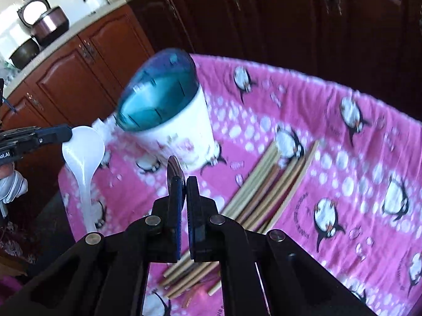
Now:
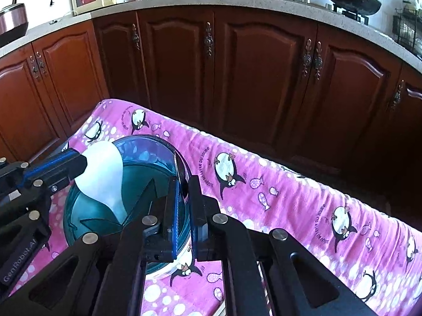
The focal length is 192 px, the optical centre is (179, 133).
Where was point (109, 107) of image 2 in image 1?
hidden
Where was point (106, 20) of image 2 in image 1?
[141, 0]
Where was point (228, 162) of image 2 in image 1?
[243, 73]
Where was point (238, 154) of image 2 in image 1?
[251, 66]
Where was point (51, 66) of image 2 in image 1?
[101, 49]
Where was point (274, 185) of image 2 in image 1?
[282, 83]
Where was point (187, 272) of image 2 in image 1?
[215, 162]
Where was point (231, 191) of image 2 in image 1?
[249, 95]
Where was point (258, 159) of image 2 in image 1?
[268, 67]
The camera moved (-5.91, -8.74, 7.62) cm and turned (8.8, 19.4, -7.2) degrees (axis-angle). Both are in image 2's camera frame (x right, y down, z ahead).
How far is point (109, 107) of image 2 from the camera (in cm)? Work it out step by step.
In image 1: hidden, so can't triangulate
Estimated depth ≈ 41.4 cm
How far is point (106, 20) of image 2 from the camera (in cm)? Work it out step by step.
In image 1: (141, 0)
Lens distortion: too large to triangulate
Estimated depth ≈ 91.6 cm
